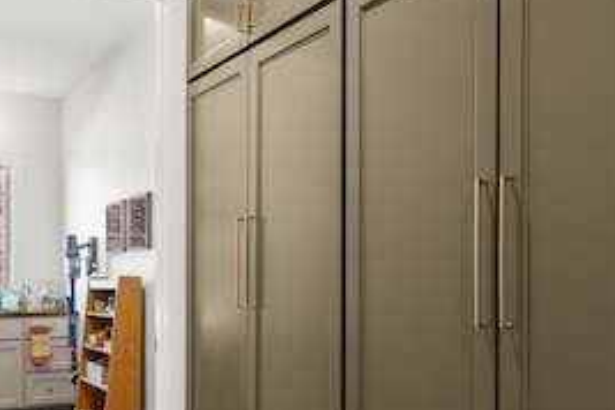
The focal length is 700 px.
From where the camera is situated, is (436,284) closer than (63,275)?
Yes

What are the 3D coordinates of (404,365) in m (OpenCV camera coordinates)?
(0.24, 0.41, 1.76)

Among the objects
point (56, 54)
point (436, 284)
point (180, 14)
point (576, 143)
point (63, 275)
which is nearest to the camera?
point (576, 143)

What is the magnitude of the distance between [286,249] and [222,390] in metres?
0.67

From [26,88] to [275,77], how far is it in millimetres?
4851

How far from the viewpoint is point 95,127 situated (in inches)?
230

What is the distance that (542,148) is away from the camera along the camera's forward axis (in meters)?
1.48

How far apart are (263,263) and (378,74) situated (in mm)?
755

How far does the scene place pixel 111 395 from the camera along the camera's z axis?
452cm

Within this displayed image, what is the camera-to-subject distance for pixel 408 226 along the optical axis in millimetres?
1785

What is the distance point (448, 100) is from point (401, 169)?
0.69 ft

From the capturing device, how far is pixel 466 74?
1.67 meters

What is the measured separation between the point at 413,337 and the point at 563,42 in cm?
74

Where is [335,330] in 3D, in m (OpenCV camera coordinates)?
(0.08, 0.37, 1.99)

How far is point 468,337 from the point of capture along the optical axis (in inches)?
62.7

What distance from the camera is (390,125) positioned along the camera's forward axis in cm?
187

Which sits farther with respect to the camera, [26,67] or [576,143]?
[26,67]

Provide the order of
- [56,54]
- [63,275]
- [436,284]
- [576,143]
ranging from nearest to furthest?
[576,143] < [436,284] < [56,54] < [63,275]

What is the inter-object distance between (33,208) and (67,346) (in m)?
1.47

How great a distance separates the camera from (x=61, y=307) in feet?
20.4

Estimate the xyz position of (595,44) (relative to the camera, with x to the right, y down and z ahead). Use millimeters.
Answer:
(536, -292, 1412)

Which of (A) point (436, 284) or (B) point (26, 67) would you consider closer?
(A) point (436, 284)

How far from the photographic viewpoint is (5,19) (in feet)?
15.8
